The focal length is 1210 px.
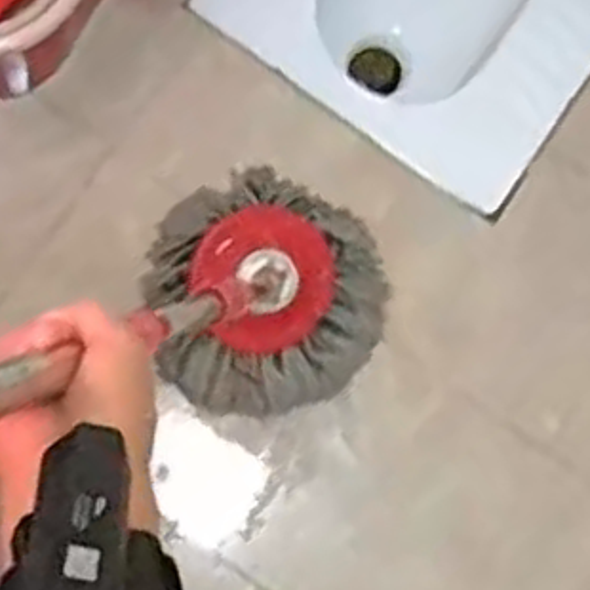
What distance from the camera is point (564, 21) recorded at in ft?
4.705

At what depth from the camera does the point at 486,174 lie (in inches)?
55.45

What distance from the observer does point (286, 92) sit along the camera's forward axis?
1328 mm

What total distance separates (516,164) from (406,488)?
39.3 cm

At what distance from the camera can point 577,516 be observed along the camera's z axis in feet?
4.229

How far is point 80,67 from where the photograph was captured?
4.367 ft

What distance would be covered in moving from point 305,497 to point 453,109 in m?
0.492

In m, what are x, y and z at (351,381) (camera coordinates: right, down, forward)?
(0.060, 0.092, 1.318)

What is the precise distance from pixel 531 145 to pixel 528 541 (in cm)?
44.4

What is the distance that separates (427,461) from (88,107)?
529 mm

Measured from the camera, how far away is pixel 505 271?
1.336 meters

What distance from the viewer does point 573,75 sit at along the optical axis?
141.4 cm

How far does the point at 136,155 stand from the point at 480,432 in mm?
477

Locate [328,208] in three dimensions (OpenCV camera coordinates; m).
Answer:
(0.036, -0.096, 1.337)

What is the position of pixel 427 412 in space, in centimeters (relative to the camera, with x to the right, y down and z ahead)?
(14.0, 12.3, 130.8)

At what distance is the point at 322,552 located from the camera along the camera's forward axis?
129.4 cm

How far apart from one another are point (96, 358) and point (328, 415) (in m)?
0.799

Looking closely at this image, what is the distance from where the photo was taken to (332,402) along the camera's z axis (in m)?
1.315
